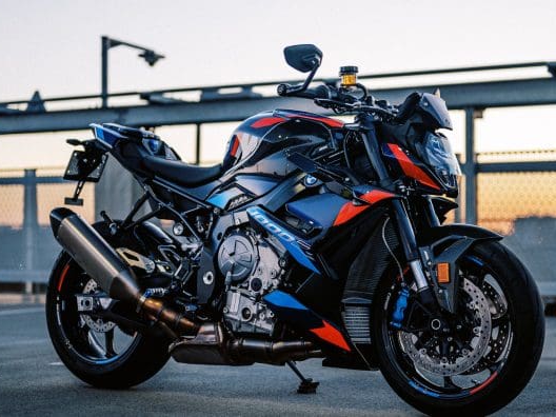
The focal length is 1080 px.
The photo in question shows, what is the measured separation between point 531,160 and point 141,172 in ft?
28.6

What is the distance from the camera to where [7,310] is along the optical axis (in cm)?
1282

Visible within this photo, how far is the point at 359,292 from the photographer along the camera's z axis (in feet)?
16.1

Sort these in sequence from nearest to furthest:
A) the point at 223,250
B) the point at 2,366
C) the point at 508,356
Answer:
the point at 508,356, the point at 223,250, the point at 2,366

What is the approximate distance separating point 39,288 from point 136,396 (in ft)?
38.5

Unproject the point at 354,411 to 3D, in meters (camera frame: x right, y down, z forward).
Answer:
(0.36, 0.96, 5.12)

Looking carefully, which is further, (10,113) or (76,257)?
(10,113)

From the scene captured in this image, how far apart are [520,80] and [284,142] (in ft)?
29.4

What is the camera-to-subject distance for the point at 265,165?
5.27 m

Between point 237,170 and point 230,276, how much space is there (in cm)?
55

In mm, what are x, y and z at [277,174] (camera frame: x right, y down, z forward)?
(-2, -166, 5224)

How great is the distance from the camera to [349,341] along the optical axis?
4.86 meters

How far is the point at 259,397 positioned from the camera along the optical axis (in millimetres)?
5558

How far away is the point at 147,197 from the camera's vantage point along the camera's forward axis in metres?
5.98

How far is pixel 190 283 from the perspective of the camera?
5.56m

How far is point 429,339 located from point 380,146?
2.92 feet

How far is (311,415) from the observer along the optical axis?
497 centimetres

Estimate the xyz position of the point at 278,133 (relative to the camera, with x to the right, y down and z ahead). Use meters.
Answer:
(0.00, -0.37, 5.26)

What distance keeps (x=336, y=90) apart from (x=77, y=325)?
7.19 feet

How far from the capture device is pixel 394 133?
4857mm

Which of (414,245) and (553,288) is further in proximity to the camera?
(553,288)

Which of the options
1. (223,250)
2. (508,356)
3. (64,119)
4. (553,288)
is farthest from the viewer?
(64,119)
